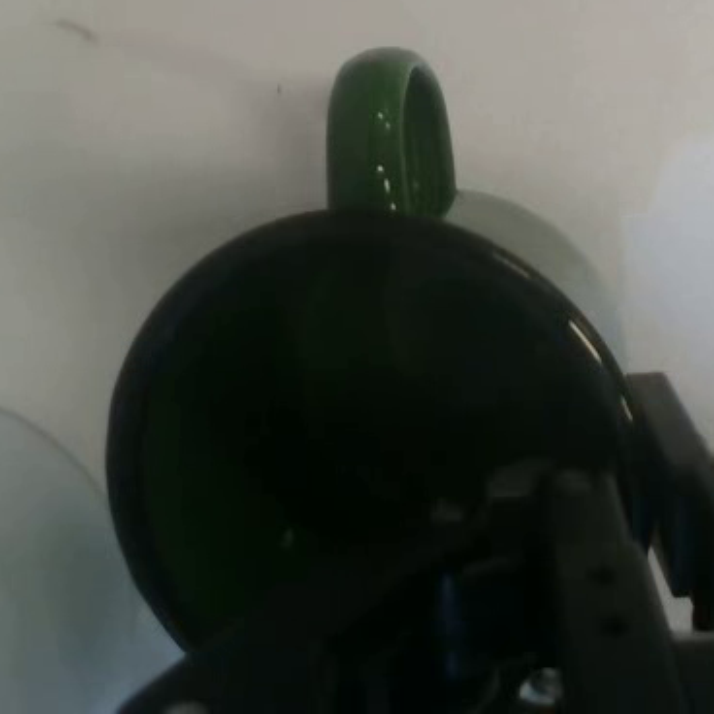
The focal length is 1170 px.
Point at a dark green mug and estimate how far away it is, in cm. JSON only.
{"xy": [332, 383], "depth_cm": 22.8}
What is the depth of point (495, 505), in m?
0.142
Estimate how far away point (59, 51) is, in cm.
28.2
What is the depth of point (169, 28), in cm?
27.8
